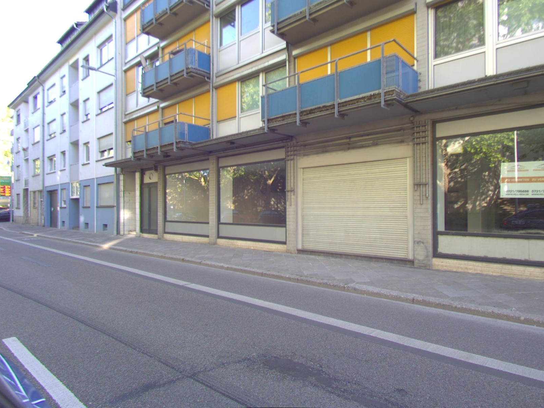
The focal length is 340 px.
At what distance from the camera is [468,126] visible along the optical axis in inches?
286

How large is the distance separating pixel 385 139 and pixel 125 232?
15.3 m

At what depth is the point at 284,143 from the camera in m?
10.7

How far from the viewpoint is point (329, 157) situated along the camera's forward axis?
9705 mm

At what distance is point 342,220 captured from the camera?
370 inches

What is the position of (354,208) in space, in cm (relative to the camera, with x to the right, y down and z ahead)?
(224, 12, 914)

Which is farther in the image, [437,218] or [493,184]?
[493,184]

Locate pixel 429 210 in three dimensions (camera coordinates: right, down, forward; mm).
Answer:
(3617, 139, 7708)

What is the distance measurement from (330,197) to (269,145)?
283cm

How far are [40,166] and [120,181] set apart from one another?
16.4m

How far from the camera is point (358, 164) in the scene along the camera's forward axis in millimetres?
9096

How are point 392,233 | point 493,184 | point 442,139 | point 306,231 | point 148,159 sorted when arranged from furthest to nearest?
point 148,159 > point 493,184 > point 306,231 > point 392,233 > point 442,139

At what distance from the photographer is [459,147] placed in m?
7.69

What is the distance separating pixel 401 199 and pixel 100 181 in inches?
732

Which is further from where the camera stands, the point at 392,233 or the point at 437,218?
the point at 392,233

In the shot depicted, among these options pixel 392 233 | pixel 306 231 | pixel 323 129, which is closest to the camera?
pixel 392 233

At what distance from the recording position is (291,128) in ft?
31.1

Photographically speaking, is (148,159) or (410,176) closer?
(410,176)

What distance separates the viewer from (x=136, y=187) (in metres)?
17.6

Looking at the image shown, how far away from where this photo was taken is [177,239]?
15.1 metres

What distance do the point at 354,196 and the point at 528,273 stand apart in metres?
4.11

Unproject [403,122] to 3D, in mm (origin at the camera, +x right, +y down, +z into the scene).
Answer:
(3187, -1910, 8142)

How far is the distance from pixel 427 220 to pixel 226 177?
8.01m
